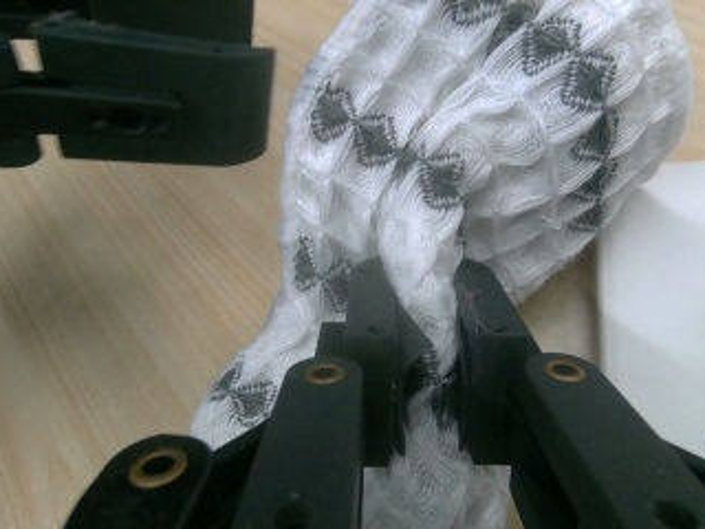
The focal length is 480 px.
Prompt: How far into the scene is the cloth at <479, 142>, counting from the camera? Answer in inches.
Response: 3.0 in from the camera.

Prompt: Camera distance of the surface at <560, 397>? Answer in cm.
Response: It's roughly 6.0 cm from the lens.

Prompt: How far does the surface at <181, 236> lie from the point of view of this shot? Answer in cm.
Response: 17.7 cm or so.

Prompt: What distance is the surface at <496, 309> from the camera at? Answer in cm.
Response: Its depth is about 7.6 cm.

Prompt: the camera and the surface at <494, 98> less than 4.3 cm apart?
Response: nope

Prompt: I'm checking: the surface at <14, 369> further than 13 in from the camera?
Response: nope

